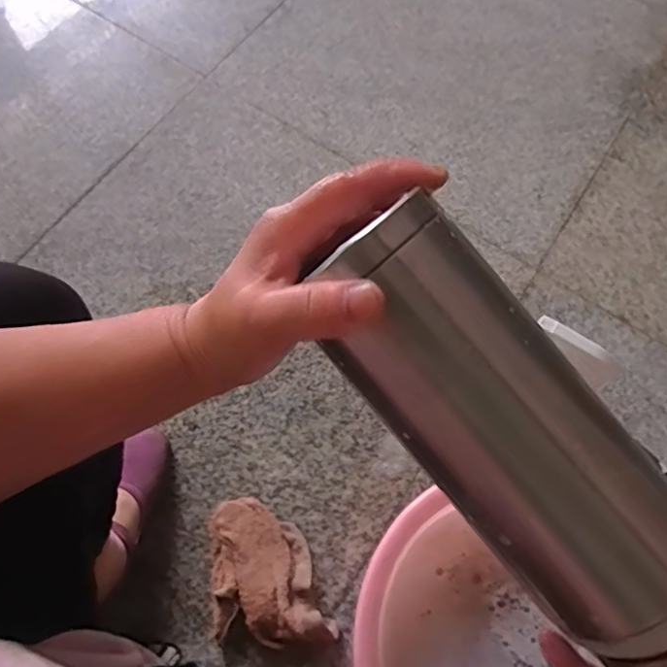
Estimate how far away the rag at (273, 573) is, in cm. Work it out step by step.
Edge pixels: (261, 502), (261, 644)
Physical size ≈ 15.7 cm
Size in the image = 644 - 502 = 142 px
Focal length ≈ 550 px
Distance = focal length · physical size / size in the image = 550 · 15.7 / 142 = 60.8 cm
